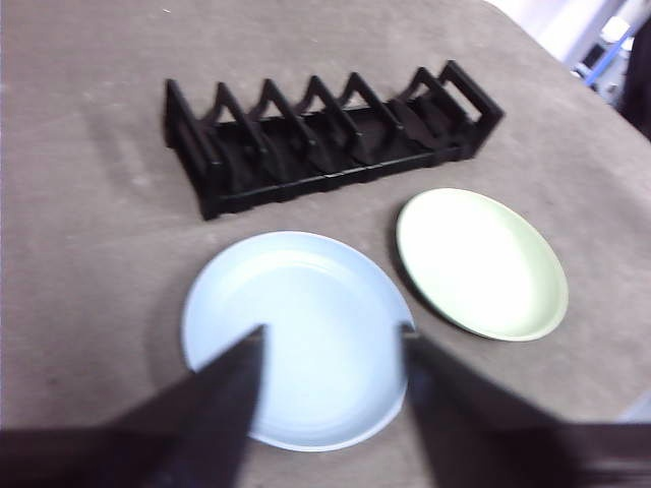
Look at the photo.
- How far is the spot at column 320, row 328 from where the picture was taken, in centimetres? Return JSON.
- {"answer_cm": 41.8}
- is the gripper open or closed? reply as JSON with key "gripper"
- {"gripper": "open"}
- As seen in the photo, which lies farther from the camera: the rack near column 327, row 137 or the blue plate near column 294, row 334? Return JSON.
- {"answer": "rack"}
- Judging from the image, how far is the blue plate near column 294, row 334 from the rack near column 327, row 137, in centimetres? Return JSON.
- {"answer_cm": 26.1}
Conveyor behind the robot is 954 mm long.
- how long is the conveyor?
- 954 mm long
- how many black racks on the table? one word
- One
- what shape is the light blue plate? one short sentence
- The light blue plate is round.
